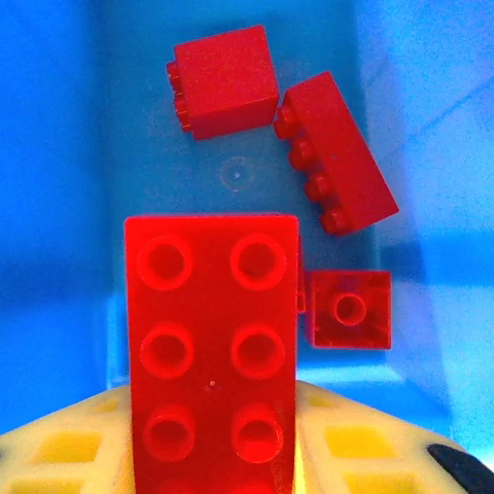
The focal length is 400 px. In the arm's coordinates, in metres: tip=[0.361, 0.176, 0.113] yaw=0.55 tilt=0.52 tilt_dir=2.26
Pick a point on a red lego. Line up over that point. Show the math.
Red lego: at (212, 350)
Going straight down, the gripper lands at: (212, 404)
Offset right in the image ≈ 0.002 m
Offset up in the image ≈ 0.016 m
Image right, in the arm's axes = (cos(yaw), sin(yaw)) = (cos(0.55), sin(0.55)) = (0.853, 0.523)
Image up, in the arm's axes = (-sin(yaw), cos(yaw)) = (-0.523, 0.853)
Move = offset right · image right + offset up · image up = 0.002 · (0.853, 0.523) + 0.016 · (-0.523, 0.853) = (-0.007, 0.015) m
Target = tip + move = (0.361, 0.176) + (-0.007, 0.015) = (0.354, 0.191) m
Distance to move = √((-0.007)² + 0.015²) = 0.017 m
Lined up already (within 0.02 m)? 0.017 < 0.02, so yes
